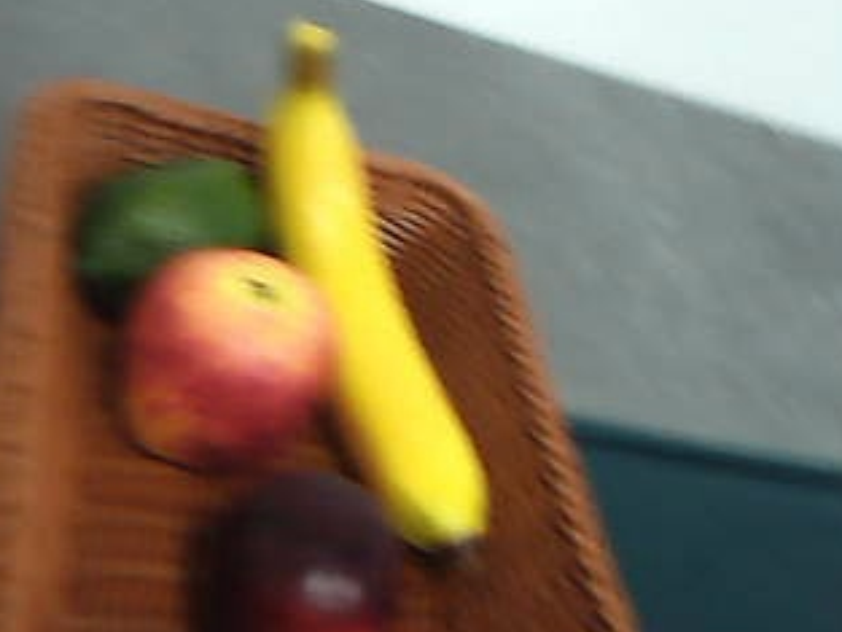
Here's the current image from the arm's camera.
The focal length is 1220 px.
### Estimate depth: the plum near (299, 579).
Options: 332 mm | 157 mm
332 mm

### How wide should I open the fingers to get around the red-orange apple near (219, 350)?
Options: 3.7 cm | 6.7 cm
6.7 cm

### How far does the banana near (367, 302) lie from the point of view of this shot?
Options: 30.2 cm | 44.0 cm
44.0 cm

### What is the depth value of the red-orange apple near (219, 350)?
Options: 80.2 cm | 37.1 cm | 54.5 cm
37.1 cm

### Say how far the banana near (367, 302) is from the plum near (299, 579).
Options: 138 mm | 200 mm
138 mm

